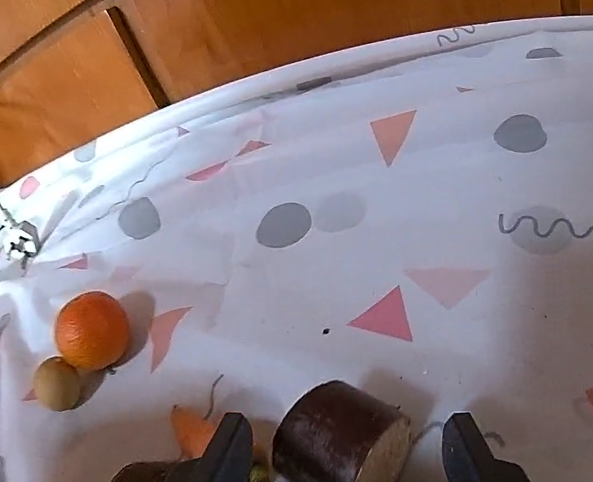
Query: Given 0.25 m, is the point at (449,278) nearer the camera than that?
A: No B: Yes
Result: B
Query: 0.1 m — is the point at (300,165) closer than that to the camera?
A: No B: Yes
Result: A
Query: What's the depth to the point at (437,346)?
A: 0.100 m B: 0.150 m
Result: B
